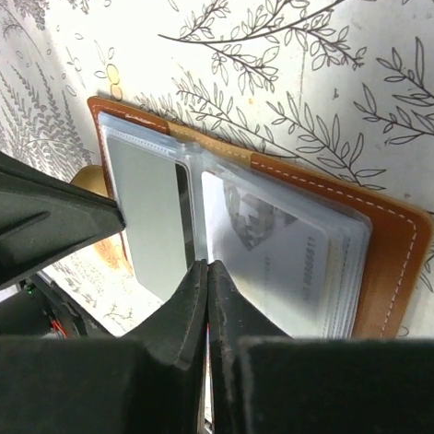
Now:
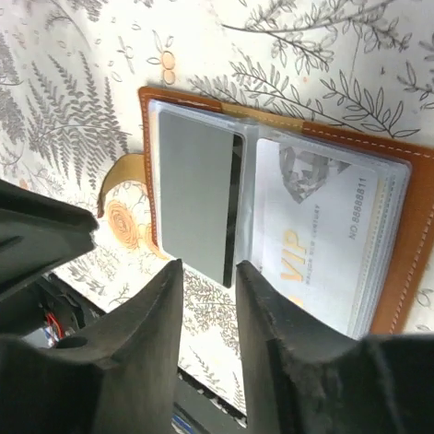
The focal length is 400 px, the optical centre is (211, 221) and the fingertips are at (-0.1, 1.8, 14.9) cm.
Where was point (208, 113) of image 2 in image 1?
[153, 136]
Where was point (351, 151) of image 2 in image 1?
[301, 199]
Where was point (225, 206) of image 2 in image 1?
[180, 240]
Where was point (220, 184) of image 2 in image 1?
[173, 213]
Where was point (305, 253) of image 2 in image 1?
[261, 306]
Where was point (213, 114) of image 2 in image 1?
[157, 137]
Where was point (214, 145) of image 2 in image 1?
[161, 171]
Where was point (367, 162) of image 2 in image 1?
[315, 218]
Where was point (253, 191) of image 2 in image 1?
[204, 227]
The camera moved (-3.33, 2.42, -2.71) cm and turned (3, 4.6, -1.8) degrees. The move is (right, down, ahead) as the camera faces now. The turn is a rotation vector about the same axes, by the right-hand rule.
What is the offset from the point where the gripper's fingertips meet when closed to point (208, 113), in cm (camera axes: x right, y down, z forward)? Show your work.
In image 1: (153, 136)
Lens distortion: small
With the camera's turn undone = (153, 136) rotated by (-3, -4.6, 1.8) degrees = (123, 154)
Parallax in x = 123 - 208 = -85 px
Pixels from centre = 123 - 211 = -88 px
Depth = (focal length * move right - pixels from centre * move ahead) / parallax = (400 * (-3.33) - (-88) * (-2.71)) / (-85) = (-1332 - 238.48) / (-85) = -1570.48 / (-85) = 18.5 cm
Right of the camera = (x - centre x) * depth / focal length = (208 - 211) * 18.5 / 400 = -0.1 cm
Down from the camera = (y - centre y) * depth / focal length = (113 - 221) * 18.5 / 400 = -5.0 cm
From the fingertips = (right, down, depth) - fingertips = (-0.1, -5.0, 18.5) - (-0.1, 1.8, 14.9) = (0.0, -6.8, 3.6) cm
Between the fingers? no
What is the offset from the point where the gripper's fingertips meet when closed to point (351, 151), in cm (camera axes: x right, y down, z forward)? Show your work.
In image 1: (301, 199)
Lens distortion: small
With the camera's turn undone = (301, 199) rotated by (-3, -4.6, 1.8) degrees = (268, 222)
Parallax in x = 268 - 351 = -83 px
Pixels from centre = 268 - 211 = 57 px
Depth = (focal length * move right - pixels from centre * move ahead) / parallax = (400 * (-3.33) - 57 * (-2.71)) / (-83) = (-1332 - (-154.47)) / (-83) = -1177.53 / (-83) = 14.2 cm
Right of the camera = (x - centre x) * depth / focal length = (351 - 211) * 14.2 / 400 = 5.0 cm
Down from the camera = (y - centre y) * depth / focal length = (151 - 221) * 14.2 / 400 = -2.5 cm
From the fingertips = (right, down, depth) - fingertips = (5.0, -2.5, 14.2) - (-0.1, 1.8, 14.9) = (5.1, -4.3, -0.7) cm
Between the fingers? no
